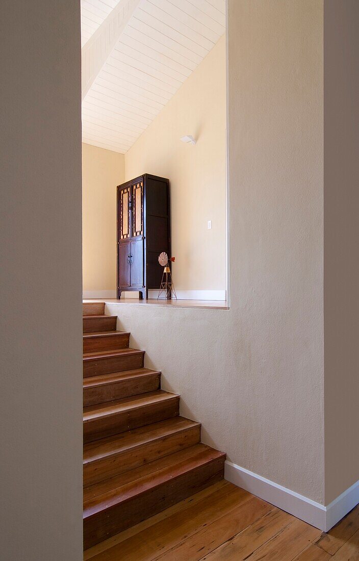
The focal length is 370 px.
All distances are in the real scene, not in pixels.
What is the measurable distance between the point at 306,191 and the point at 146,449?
1812 mm

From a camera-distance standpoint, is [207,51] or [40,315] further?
[207,51]

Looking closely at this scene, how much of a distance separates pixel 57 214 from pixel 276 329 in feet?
4.85

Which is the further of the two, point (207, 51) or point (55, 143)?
point (207, 51)

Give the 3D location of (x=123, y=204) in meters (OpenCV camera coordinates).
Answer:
(-0.90, -1.23, 6.01)

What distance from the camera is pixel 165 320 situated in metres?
2.98

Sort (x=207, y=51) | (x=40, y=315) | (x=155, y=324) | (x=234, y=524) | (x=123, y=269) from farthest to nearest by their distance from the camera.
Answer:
(x=123, y=269) → (x=207, y=51) → (x=155, y=324) → (x=234, y=524) → (x=40, y=315)

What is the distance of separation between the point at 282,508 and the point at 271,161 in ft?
6.53

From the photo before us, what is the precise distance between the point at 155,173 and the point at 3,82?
16.9 ft

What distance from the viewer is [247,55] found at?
7.66 feet

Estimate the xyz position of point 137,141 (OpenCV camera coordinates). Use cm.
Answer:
(-72, -242, 643)

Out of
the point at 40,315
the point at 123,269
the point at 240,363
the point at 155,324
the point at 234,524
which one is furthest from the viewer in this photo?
the point at 123,269

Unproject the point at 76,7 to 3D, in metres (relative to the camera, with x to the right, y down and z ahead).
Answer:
(-0.32, -0.84, 1.14)

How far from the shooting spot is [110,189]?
6.59m

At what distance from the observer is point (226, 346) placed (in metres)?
2.45

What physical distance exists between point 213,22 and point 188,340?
13.1ft

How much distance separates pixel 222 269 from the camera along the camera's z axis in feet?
15.8

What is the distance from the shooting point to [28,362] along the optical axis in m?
1.03

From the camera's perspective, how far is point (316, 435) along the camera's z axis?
6.34ft

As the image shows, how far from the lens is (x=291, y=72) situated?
207 centimetres

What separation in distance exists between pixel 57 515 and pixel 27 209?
88 centimetres

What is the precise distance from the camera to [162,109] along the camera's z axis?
228 inches

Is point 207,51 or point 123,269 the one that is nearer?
point 207,51
